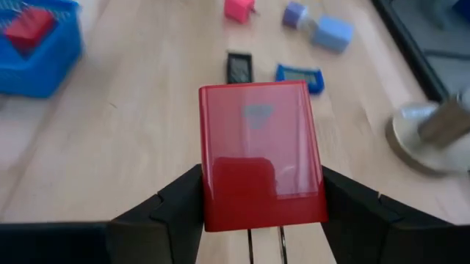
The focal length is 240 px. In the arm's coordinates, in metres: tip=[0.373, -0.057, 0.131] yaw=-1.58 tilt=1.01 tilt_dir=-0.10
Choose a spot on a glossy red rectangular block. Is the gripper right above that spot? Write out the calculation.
Glossy red rectangular block: at (261, 150)
Spot straight below the gripper: (259, 172)
Error right in the picture: about -0.006 m
Error up in the picture: about -0.004 m
Picture right, in the arm's axes = (cos(yaw), sin(yaw)) = (cos(-1.58), sin(-1.58)) = (-0.009, -1.000)
Picture up, in the arm's axes = (-sin(yaw), cos(yaw)) = (1.000, -0.009)
Move = error right * picture right + error up * picture up = -0.006 * (-0.009, -1.000) + (-0.004) * (1.000, -0.009) = (-0.004, 0.006) m
Goal = tip + move = (0.373, -0.057) + (-0.004, 0.006) = (0.369, -0.051) m
Distance to move = sqrt((-0.004)^2 + 0.006^2) = 0.007 m
Lined up (within 0.02 m)? 0.007 < 0.02, so yes
